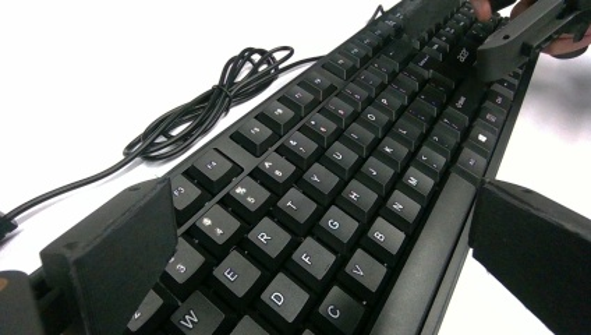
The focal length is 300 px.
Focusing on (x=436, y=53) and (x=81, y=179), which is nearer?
(x=81, y=179)

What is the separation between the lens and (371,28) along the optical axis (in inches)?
9.27

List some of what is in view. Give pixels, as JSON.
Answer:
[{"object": "coiled cable", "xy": [202, 105]}]

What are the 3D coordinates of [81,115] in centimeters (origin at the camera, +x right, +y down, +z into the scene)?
(-12.3, -3.0, 17.2)

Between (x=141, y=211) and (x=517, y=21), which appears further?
(x=517, y=21)

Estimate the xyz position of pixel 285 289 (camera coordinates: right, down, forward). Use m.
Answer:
(-0.004, 0.045, 0.112)

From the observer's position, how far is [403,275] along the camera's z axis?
0.406 ft

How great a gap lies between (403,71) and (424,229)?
0.387ft

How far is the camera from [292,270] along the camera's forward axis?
0.392 ft

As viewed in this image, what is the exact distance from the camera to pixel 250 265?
0.115 meters

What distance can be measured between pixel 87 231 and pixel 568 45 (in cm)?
29.6

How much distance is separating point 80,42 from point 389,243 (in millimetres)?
241

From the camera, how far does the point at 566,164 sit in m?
0.204

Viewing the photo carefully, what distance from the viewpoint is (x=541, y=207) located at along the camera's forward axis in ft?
0.223

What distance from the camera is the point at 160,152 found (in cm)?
16.1

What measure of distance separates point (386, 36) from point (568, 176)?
0.510 feet

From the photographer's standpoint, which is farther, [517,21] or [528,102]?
[528,102]

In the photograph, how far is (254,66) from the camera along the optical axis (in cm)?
20.8
